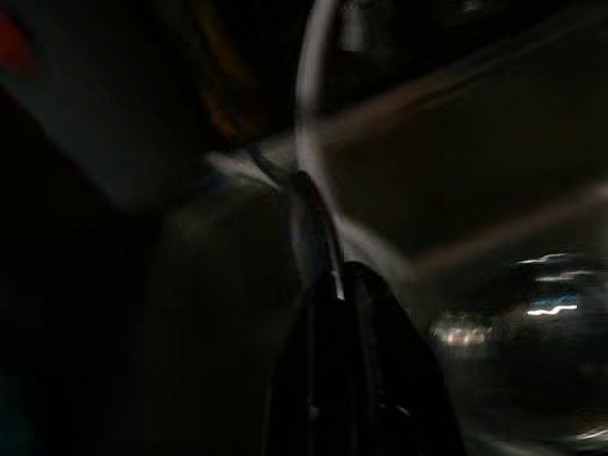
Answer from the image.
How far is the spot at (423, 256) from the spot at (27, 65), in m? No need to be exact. about 0.40 m
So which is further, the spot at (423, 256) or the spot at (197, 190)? the spot at (423, 256)
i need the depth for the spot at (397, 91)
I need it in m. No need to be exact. about 0.40 m
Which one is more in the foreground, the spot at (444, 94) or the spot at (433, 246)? the spot at (444, 94)
